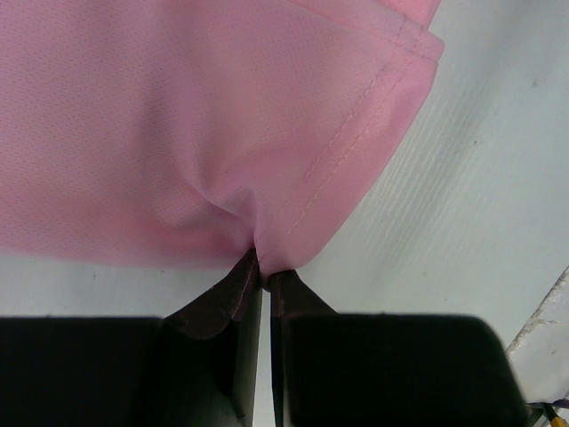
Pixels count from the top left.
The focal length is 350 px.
Give me the depth of the spot at (77, 205). Give it in meters. Reply in plain English. Roughly 0.130 metres.
Find the depth of the spot at (276, 50). Give it in meters. Reply in plain English. Around 0.123 metres.
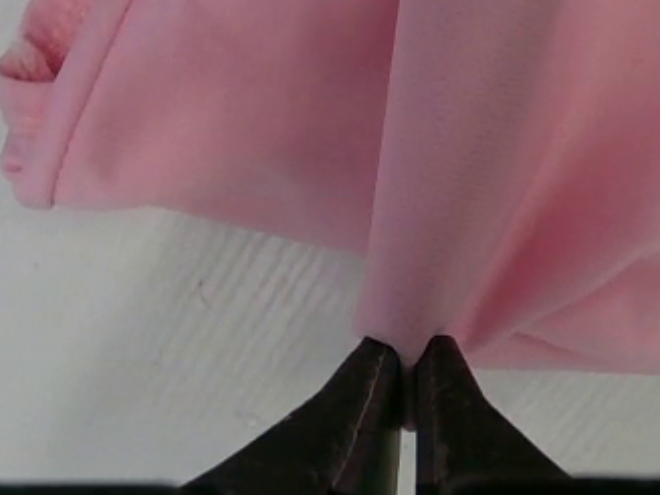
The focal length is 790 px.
Give me the depth of the spot at (51, 465). Give it in meters. Reply in plain English. Roughly 0.230 metres.
Find the depth of the spot at (422, 11). Give it in meters. Reply in plain English. Around 0.138 metres.
